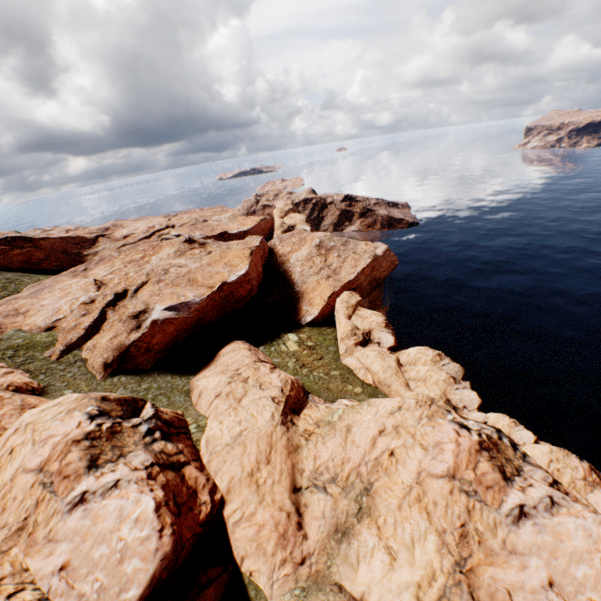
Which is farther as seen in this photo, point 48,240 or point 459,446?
point 48,240

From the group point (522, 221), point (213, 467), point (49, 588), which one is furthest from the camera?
point (522, 221)

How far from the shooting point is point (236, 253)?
165ft

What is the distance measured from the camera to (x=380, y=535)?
705 inches

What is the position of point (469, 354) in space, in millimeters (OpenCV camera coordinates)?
(22140, 7092, 39469)

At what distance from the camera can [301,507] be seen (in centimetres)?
2028

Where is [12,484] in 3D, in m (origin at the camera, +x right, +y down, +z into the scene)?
(-17.76, 11.33, 18.55)

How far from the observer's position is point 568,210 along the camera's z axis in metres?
78.8

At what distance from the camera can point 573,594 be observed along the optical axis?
15.3 metres

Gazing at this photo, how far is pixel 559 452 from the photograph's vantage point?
23.2 metres

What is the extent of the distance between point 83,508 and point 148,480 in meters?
3.43

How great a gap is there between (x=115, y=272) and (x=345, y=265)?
4188 centimetres

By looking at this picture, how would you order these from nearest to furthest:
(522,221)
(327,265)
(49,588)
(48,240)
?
(49,588), (327,265), (48,240), (522,221)

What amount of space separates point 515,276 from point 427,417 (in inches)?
1811

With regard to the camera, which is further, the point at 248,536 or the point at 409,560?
the point at 248,536

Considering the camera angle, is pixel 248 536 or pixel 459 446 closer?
pixel 248 536

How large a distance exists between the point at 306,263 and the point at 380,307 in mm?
17326

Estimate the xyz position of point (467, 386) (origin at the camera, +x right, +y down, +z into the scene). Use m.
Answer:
(19.33, 9.96, 34.84)

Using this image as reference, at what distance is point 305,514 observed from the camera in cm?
1986

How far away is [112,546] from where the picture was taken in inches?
620

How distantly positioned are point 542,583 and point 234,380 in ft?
80.5

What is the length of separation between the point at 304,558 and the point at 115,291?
40022mm

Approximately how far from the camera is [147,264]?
56.5m
